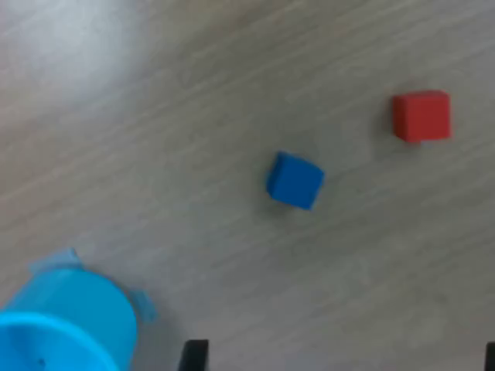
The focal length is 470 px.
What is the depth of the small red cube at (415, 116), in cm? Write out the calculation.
Real size ≈ 3.2 cm
Opposite edges: (393, 117), (449, 116)
Size in pixels = √((449 - 393)² + (117 - 116)²) = 56 px
Distance from the camera = focal length × real size / size in pixels = 470 × 3.2 / 56 = 26.9 cm
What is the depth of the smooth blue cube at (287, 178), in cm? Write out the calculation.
Real size ≈ 3.2 cm
Opposite edges: (271, 172), (318, 190)
Size in pixels = √((318 - 271)² + (190 - 172)²) = 50 px
Distance from the camera = focal length × real size / size in pixels = 470 × 3.2 / 50 = 30.1 cm
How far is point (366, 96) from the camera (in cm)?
29.2
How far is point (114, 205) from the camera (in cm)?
30.4
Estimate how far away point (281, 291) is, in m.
0.32
